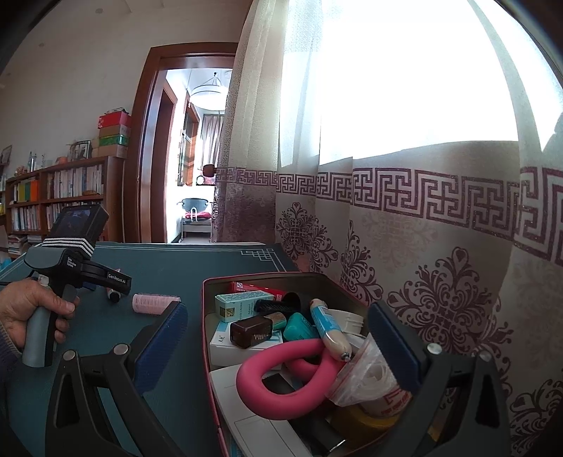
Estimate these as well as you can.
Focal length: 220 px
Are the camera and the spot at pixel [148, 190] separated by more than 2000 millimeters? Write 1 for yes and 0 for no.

0

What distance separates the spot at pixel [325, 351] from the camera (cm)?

The camera is 15.9 centimeters from the spot at pixel [325, 351].

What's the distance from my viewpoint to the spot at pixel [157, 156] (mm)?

About 2183 millimeters.

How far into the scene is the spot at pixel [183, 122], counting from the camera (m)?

It's about 2.686 meters away.

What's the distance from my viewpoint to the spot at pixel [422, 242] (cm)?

It's 18.8 centimeters away.

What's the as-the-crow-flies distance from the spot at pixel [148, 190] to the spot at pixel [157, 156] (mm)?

About 997 millimeters.

